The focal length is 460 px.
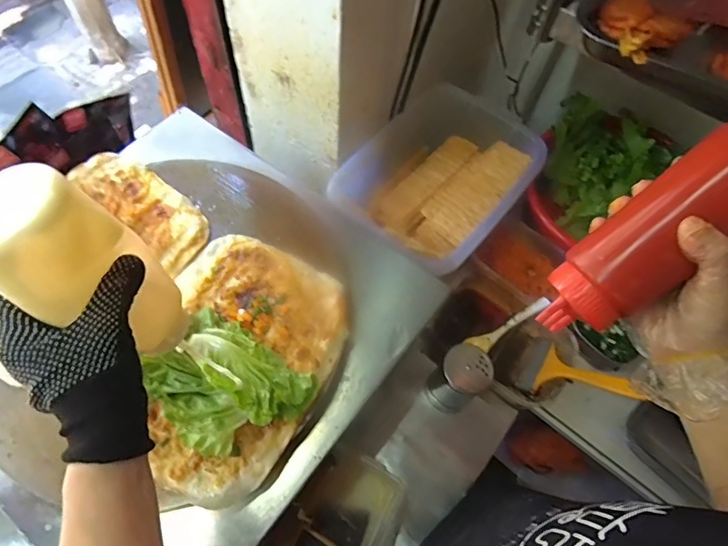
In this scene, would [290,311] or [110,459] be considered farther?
[290,311]

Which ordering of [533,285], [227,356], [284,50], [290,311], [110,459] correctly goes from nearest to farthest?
[110,459]
[227,356]
[290,311]
[284,50]
[533,285]

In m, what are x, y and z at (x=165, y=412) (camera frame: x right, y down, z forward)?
(-0.180, 0.127, 0.408)

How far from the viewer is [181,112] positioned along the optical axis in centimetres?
64.7

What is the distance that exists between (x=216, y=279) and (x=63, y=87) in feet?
7.767

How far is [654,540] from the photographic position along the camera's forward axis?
0.240 m

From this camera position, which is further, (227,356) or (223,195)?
(223,195)

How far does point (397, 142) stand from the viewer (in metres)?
0.750

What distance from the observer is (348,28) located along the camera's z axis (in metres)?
0.638

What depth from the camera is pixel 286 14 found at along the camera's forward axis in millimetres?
565

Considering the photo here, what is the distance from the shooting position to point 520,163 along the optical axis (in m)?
0.702

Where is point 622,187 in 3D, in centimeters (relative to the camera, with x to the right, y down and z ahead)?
(42.6, -14.1, 76.1)

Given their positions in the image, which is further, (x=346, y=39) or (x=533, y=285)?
(x=533, y=285)

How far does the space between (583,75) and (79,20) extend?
2.454m

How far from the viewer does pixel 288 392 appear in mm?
416

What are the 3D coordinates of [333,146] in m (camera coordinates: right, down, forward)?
(-0.047, -0.191, 0.692)

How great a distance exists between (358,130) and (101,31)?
2.213 meters

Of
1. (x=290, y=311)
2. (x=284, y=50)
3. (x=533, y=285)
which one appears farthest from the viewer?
(x=533, y=285)

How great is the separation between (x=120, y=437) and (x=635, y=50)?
532 millimetres

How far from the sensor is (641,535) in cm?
24.7

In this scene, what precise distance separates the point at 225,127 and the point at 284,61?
34.5 cm

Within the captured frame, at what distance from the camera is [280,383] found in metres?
0.419

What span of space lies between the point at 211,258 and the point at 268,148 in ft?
1.272
